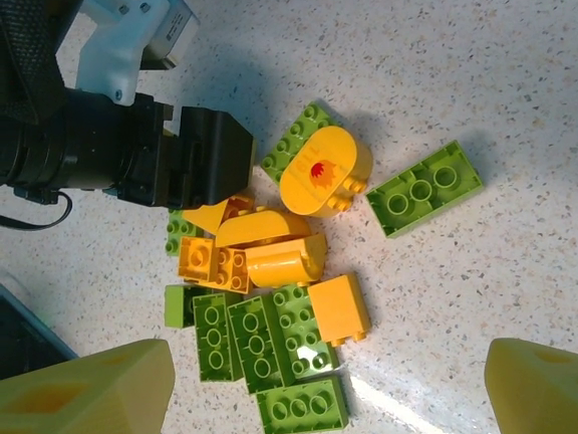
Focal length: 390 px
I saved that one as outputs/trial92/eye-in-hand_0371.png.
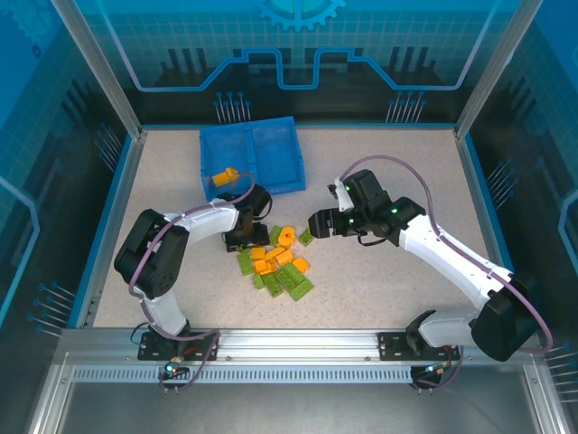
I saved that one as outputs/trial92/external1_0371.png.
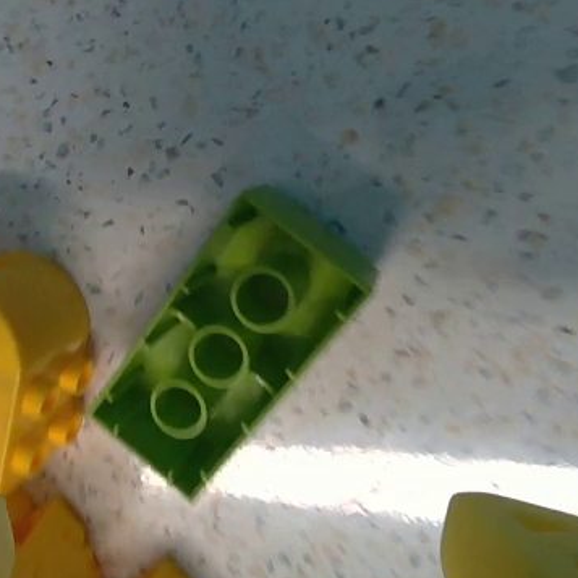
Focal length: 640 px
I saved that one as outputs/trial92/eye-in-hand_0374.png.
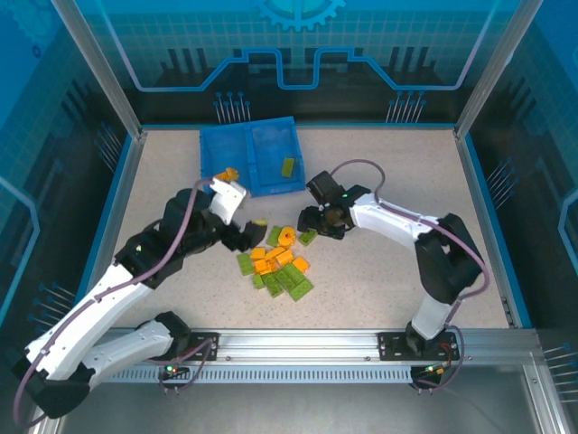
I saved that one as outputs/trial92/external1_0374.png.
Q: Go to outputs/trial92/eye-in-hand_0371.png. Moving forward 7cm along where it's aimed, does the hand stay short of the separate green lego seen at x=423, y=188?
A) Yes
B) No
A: A) Yes
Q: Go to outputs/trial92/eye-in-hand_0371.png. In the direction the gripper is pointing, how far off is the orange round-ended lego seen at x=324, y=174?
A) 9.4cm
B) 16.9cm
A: B) 16.9cm
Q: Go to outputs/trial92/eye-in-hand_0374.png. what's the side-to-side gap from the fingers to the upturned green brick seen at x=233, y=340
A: Right: 0.2cm
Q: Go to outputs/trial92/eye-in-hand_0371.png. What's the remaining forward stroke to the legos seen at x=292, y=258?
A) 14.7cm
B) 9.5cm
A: A) 14.7cm
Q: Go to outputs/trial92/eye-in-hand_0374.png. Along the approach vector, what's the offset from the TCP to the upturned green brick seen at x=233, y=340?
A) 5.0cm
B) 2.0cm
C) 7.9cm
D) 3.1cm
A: A) 5.0cm
